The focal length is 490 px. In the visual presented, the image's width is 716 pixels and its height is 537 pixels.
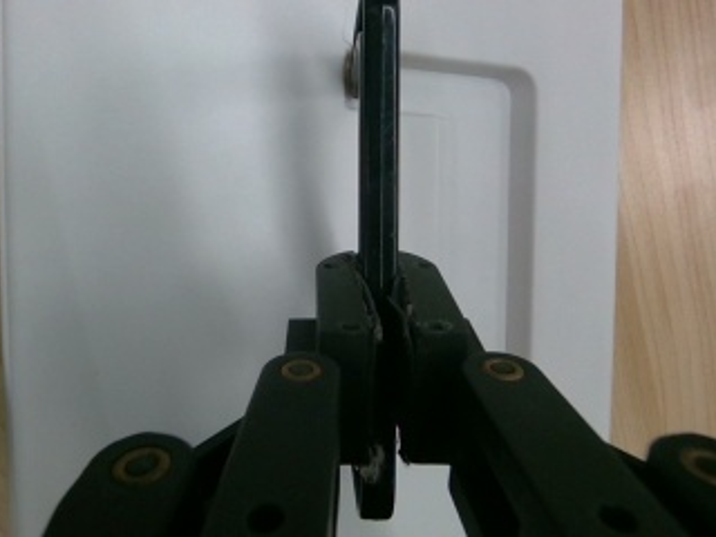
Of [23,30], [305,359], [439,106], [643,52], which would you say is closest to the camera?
[305,359]

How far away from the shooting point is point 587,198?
194 mm

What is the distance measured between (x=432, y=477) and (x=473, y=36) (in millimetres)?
162

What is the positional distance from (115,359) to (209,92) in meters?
0.09

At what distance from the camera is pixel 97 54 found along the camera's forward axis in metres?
0.14

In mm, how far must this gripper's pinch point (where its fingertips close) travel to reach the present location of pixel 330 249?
56

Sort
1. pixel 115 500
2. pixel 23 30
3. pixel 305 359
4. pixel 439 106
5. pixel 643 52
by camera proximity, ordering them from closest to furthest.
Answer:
pixel 115 500, pixel 305 359, pixel 23 30, pixel 439 106, pixel 643 52

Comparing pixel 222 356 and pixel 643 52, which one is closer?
pixel 222 356

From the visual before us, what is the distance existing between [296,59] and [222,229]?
0.06m

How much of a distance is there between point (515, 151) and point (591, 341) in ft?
0.28

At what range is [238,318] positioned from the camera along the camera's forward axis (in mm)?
158

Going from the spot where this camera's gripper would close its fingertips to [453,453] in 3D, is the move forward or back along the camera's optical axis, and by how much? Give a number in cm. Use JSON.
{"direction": "back", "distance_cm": 3.4}

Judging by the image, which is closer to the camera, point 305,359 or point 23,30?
point 305,359

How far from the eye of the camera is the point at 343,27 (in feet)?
0.52

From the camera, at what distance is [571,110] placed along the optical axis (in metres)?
0.19

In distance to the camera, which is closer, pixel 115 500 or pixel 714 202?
pixel 115 500

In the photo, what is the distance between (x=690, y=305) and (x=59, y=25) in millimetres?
257

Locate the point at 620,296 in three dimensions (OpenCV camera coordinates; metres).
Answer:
(0.107, 0.011, 0.204)

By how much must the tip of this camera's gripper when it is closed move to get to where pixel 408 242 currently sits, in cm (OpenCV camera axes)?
(1.5, -1.6, 6.1)

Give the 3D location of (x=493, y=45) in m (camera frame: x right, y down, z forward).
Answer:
(0.048, -0.079, 0.175)

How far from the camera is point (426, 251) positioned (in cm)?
17.6

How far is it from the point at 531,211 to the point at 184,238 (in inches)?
4.96

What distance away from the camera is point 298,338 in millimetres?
89

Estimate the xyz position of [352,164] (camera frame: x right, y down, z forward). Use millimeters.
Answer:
(-2, -35, 164)

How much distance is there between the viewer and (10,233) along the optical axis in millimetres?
136

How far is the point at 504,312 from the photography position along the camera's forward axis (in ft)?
0.62

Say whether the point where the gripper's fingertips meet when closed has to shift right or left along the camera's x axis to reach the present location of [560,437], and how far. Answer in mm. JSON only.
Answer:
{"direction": "right", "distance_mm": 22}
